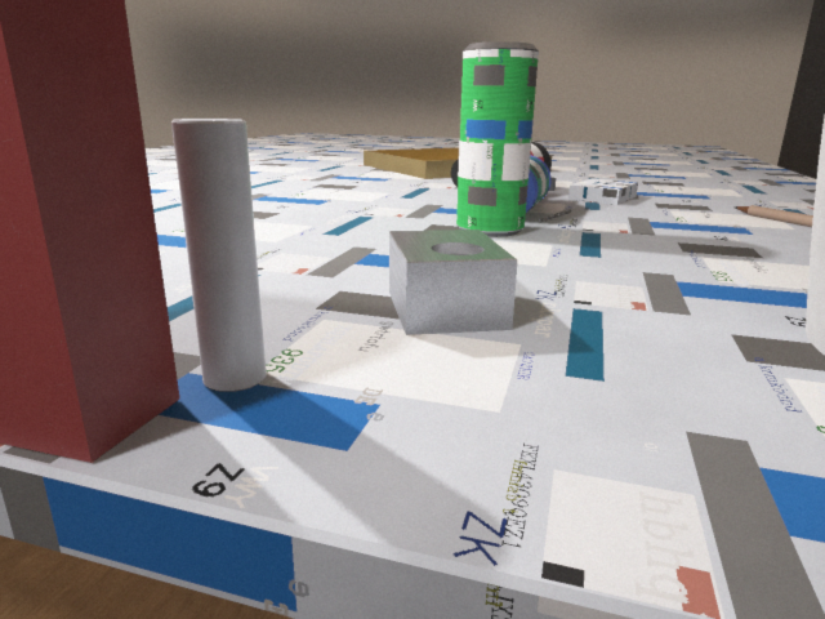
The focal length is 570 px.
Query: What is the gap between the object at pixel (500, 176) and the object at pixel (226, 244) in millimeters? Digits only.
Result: 252
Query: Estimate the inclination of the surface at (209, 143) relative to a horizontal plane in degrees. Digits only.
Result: 90
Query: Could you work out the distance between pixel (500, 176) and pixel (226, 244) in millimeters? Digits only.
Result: 274
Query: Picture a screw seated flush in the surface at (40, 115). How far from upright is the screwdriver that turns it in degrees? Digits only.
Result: 90
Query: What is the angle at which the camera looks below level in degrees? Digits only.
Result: 20
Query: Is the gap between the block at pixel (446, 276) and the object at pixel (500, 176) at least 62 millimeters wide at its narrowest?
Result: Yes.
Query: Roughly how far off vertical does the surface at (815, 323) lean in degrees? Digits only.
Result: 9
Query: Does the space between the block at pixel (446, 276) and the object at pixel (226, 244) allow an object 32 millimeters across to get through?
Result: Yes.
